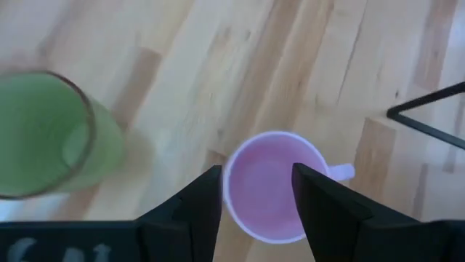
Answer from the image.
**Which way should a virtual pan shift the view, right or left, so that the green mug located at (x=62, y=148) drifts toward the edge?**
right

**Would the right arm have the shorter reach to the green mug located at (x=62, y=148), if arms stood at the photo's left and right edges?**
no

